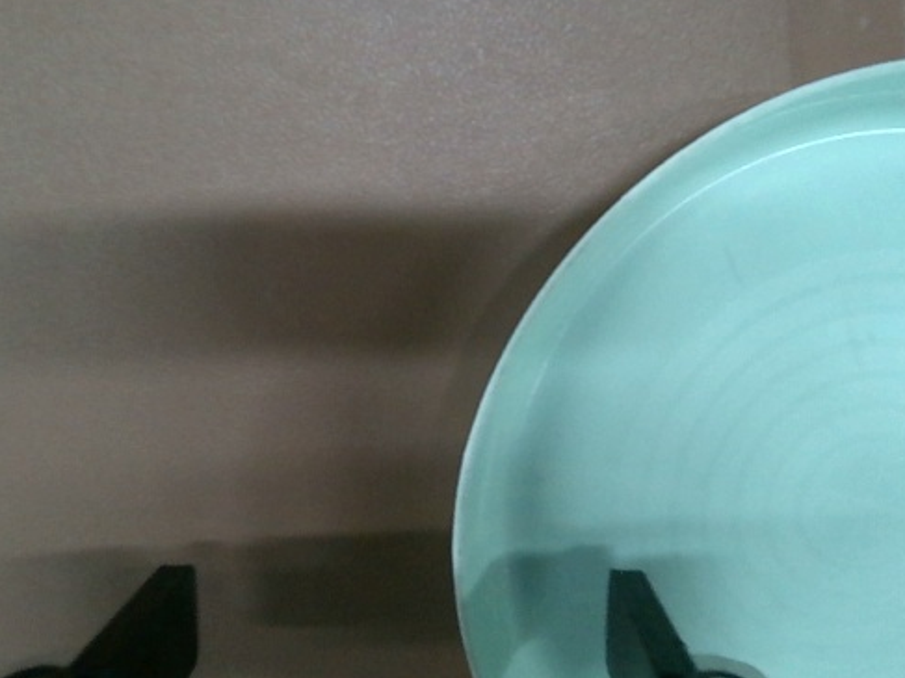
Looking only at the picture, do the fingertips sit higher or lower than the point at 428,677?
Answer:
Higher.
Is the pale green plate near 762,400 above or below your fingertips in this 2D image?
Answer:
Above.
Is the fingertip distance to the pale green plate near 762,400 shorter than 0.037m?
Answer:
No.
